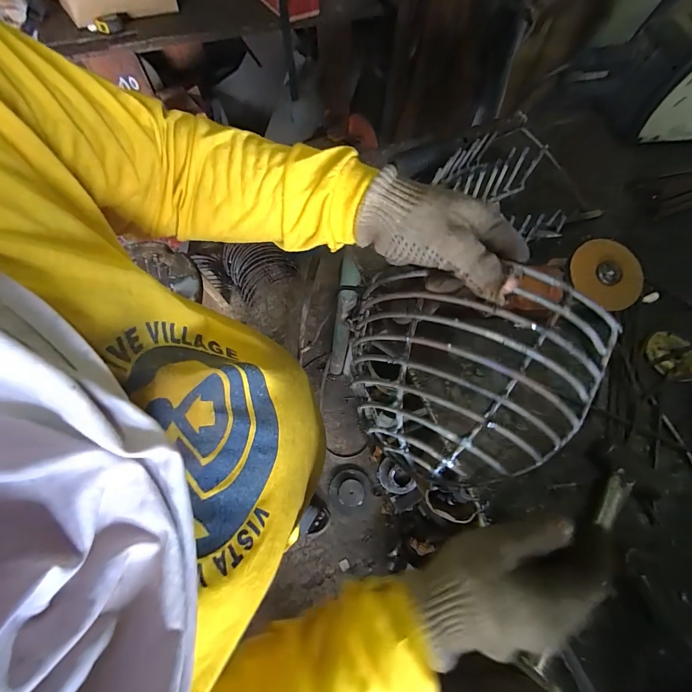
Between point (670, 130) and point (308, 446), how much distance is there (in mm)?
832

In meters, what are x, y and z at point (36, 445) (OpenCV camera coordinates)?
(-0.117, 0.038, 0.135)

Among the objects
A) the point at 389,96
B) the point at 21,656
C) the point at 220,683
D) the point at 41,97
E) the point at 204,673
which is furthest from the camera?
the point at 389,96

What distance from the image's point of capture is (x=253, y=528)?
0.860 feet

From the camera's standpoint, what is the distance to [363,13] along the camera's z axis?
105.6cm

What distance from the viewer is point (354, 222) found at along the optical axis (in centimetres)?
29.3

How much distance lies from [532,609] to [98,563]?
0.262 metres

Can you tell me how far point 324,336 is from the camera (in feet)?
4.792

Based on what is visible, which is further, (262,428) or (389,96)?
(389,96)

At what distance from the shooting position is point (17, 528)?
0.441ft

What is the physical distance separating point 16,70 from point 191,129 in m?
0.116

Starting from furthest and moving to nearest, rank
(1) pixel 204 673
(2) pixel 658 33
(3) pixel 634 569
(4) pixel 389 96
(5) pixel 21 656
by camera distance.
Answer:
1. (4) pixel 389 96
2. (2) pixel 658 33
3. (3) pixel 634 569
4. (1) pixel 204 673
5. (5) pixel 21 656

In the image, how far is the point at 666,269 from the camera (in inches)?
21.04

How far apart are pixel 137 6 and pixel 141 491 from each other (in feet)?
4.229

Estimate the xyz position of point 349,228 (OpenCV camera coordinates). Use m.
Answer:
(0.003, -0.100, 0.303)

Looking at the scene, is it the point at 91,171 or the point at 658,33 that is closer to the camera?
the point at 91,171

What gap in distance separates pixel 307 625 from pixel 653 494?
1.260 feet

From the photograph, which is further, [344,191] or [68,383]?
[344,191]

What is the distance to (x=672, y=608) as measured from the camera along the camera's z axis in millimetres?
309

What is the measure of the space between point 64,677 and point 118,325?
14.7cm

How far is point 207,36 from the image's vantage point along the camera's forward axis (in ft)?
3.196

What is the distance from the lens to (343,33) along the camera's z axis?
108.5 cm

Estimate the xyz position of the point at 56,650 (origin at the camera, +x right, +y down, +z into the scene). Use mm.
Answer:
(-104, 110, 128)
